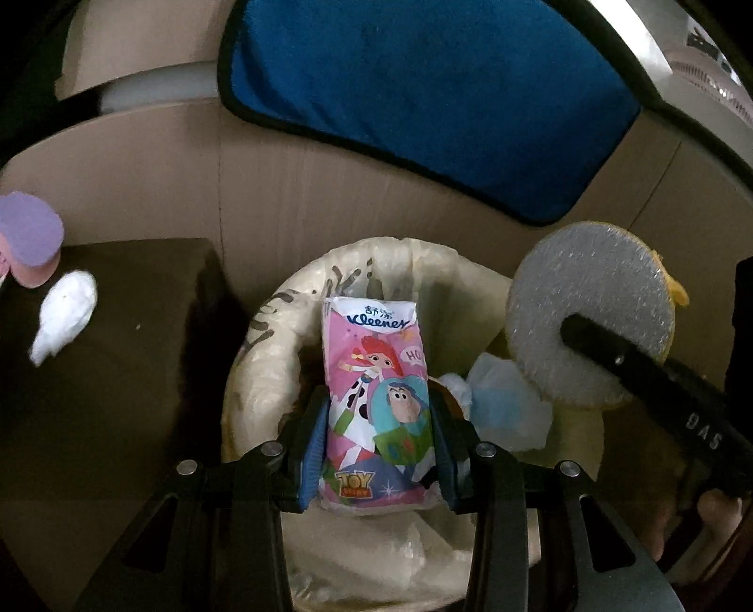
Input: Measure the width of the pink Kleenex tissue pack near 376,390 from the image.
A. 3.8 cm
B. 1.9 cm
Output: A.
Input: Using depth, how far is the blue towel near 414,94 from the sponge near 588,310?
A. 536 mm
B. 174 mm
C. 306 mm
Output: B.
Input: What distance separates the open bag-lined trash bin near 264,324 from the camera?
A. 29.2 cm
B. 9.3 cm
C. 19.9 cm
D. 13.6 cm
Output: D.
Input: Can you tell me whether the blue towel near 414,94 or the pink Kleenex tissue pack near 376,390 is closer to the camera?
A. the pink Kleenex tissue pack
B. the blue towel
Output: A.
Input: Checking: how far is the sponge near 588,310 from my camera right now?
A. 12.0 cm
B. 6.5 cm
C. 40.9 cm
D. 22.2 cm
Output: A.
